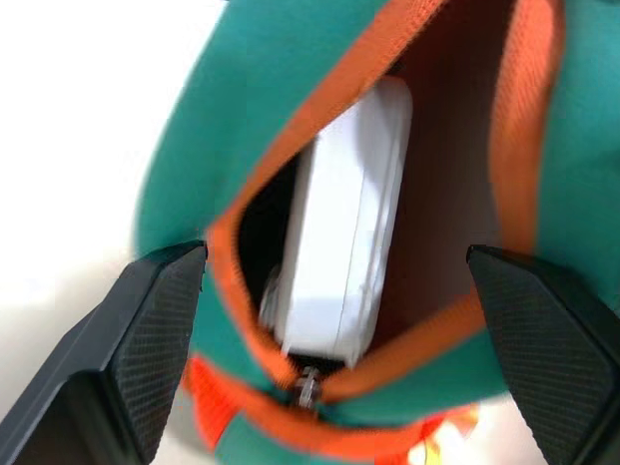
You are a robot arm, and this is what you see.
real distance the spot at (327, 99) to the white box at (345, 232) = 3.9 cm
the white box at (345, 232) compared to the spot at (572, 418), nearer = the spot at (572, 418)
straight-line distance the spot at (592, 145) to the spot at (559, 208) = 1.4 cm
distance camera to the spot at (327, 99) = 8.5 cm
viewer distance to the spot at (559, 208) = 8.2 cm
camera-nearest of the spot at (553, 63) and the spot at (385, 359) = the spot at (553, 63)
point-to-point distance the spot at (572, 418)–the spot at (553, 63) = 6.8 cm
